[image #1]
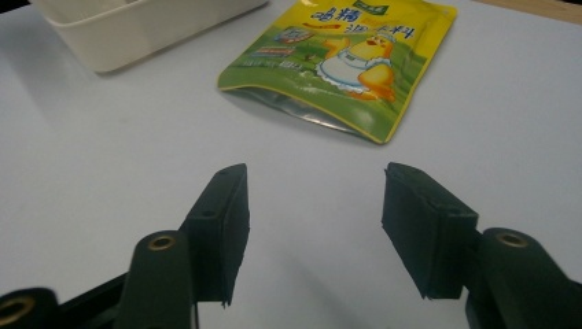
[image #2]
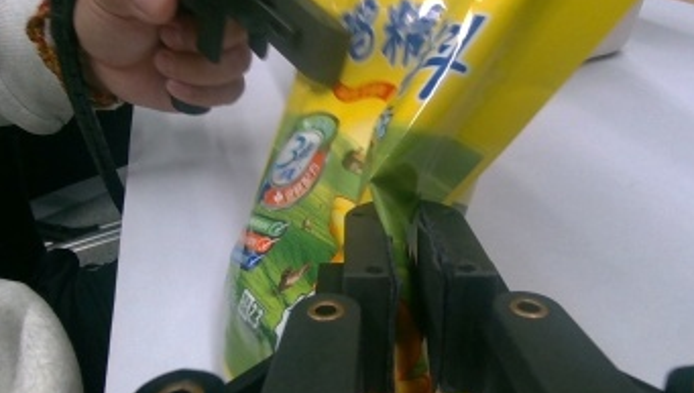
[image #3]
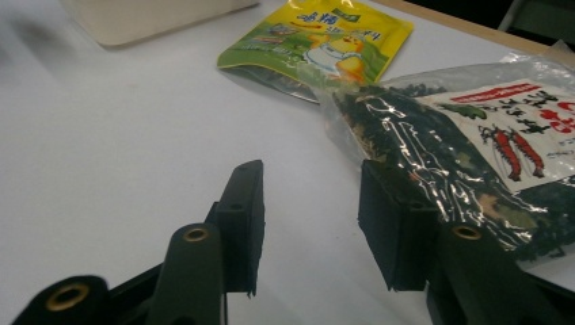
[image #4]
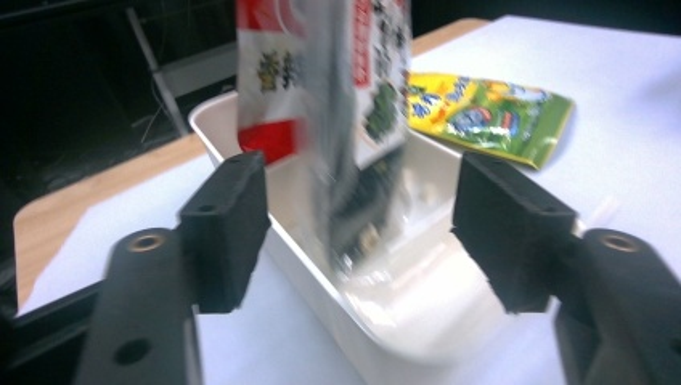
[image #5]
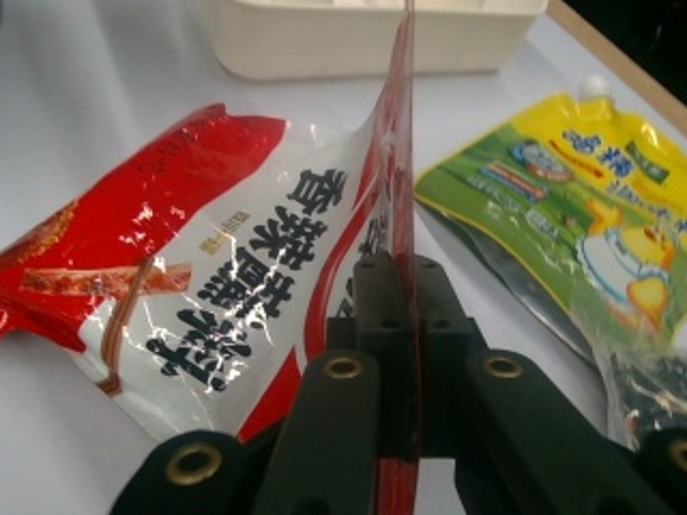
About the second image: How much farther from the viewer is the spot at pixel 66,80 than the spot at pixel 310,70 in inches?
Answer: 2.8 inches
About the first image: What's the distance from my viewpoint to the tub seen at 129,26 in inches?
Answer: 10.3 inches
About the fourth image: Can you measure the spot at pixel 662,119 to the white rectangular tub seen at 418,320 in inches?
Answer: 13.0 inches
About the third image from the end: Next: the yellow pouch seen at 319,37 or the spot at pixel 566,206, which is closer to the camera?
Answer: the spot at pixel 566,206
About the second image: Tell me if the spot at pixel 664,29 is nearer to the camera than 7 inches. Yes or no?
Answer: no
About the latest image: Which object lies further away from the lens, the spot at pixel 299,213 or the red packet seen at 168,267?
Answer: the spot at pixel 299,213
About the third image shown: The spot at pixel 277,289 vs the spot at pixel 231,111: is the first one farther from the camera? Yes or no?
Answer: no
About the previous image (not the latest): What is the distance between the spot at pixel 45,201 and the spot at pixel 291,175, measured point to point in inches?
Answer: 12.4 inches
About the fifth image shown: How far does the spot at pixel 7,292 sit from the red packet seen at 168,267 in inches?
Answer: 1.9 inches
